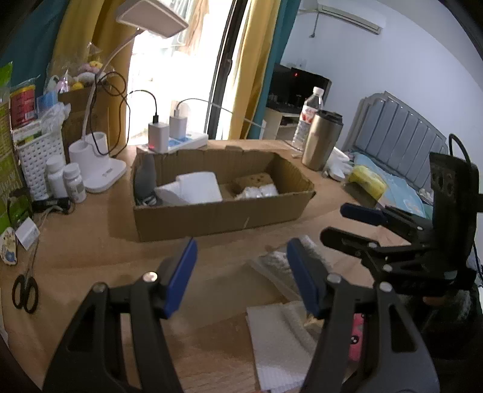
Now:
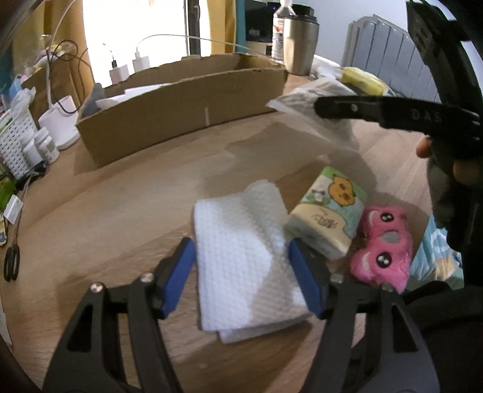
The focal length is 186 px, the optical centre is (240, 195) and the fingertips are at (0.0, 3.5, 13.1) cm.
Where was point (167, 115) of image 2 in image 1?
[218, 221]
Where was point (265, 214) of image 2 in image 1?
[295, 323]
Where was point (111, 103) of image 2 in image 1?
[172, 199]
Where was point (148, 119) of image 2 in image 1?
[202, 221]
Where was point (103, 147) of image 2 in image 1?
[153, 231]
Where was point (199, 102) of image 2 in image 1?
[244, 214]
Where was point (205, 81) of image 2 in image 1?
[256, 201]
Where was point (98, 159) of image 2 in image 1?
[144, 237]
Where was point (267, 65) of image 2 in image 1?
[299, 178]
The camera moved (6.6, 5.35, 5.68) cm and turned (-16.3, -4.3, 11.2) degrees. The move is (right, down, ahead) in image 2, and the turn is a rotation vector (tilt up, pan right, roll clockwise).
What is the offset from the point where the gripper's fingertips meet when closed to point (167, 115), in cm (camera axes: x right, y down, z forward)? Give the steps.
Match in image 1: (218, 221)
Lens distortion: too large to triangulate
Estimated depth ≈ 17.3 cm
Right of the camera ≈ -7.7 cm
Down from the camera ≈ -8.5 cm
From the fingertips = (right, down, depth) - fingertips = (-7.7, -8.5, 17.3) - (0.0, 3.5, 13.1) = (-7.7, -12.0, 4.2) cm
If I closed now, would that point be between the fingertips? no
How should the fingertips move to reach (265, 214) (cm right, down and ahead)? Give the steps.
Match in image 1: (295, 323)
Lens distortion: too large to triangulate
Estimated depth ≈ 12.7 cm
Right of the camera = (x - centre x) · depth / focal length = (265 - 240) · 12.7 / 186 = 1.7 cm
Down from the camera = (y - centre y) · depth / focal length = (214 - 195) · 12.7 / 186 = 1.3 cm
From the fingertips = (right, down, depth) - fingertips = (1.7, 1.3, 12.7) - (0.0, 3.5, 13.1) = (1.7, -2.2, -0.4) cm
If I closed now, would that point be between the fingertips? no
